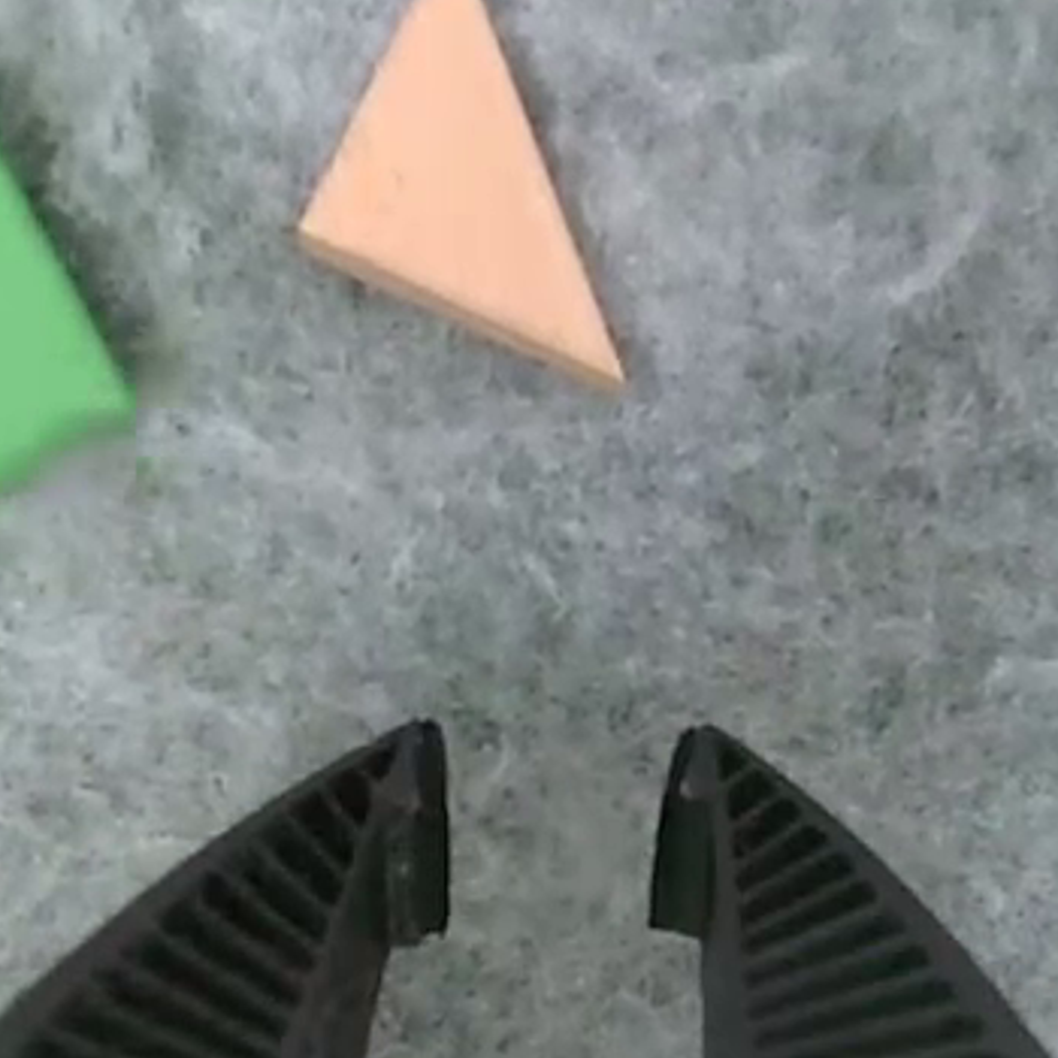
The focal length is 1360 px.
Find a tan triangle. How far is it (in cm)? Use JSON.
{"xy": [433, 207], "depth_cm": 13.3}
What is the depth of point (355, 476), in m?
0.138
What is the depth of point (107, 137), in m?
0.135
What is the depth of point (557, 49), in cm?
14.3
